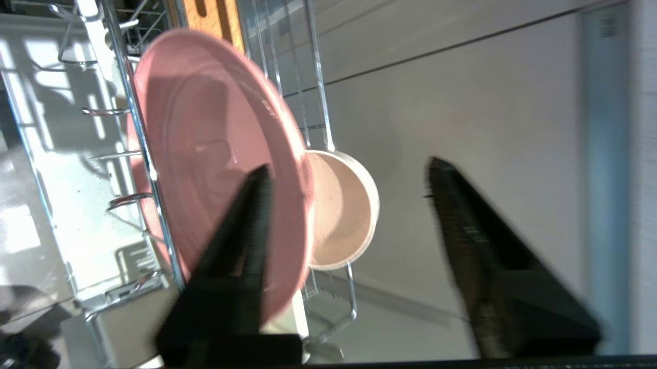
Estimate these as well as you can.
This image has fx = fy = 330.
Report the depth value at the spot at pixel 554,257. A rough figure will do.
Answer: 12 in
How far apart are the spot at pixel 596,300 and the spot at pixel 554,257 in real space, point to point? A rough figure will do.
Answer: 2 in
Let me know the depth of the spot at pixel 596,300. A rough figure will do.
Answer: 11 in
